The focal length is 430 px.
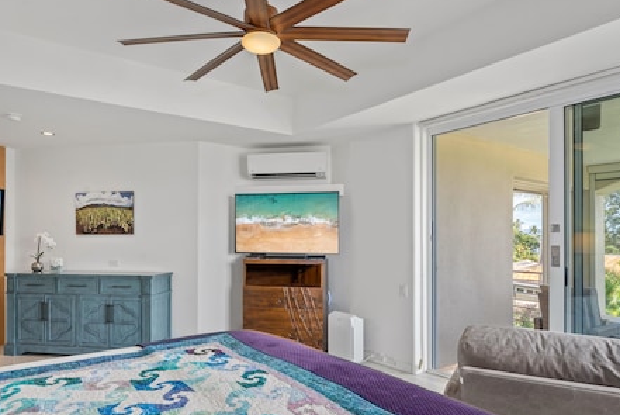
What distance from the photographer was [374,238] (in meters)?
4.42

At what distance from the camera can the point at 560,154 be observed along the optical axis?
3.09 meters

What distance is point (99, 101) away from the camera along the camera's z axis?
3.26 metres

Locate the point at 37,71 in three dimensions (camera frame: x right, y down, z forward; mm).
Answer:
(-1938, -964, 2953)

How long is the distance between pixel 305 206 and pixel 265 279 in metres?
0.96

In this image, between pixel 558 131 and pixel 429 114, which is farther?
pixel 429 114

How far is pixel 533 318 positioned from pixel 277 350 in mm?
4130

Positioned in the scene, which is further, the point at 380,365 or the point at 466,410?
the point at 380,365

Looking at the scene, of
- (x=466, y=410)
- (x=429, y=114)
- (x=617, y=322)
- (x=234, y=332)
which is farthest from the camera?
(x=429, y=114)

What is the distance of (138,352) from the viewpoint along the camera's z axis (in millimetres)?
1949

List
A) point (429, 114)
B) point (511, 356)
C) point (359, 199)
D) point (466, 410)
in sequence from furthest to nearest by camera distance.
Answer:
1. point (359, 199)
2. point (429, 114)
3. point (511, 356)
4. point (466, 410)

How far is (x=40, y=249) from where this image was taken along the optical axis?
468 centimetres

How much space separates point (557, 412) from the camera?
1.54 metres

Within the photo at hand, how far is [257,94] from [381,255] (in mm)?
2001

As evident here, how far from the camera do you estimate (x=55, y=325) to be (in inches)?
166

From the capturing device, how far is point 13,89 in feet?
9.55

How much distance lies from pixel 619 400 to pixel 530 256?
386 cm

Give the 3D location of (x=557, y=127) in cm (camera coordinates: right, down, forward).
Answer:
(171, -55, 312)

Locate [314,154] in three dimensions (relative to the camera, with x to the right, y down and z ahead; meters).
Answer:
(0.03, -0.57, 4.64)

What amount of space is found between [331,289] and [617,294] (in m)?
2.68

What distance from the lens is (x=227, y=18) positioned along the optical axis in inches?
77.4

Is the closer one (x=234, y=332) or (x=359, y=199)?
(x=234, y=332)

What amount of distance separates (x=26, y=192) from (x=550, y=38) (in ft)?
17.5
